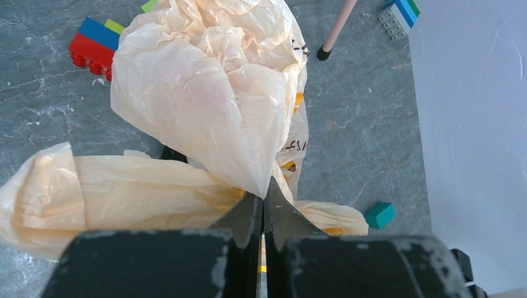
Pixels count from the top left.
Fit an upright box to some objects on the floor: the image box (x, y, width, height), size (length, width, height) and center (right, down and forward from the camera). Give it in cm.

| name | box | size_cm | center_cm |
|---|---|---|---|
| red toy brick | [68, 33, 46, 48] | [3.9, 2.5, 3.2] | [-17.5, -9.2, 27.9] |

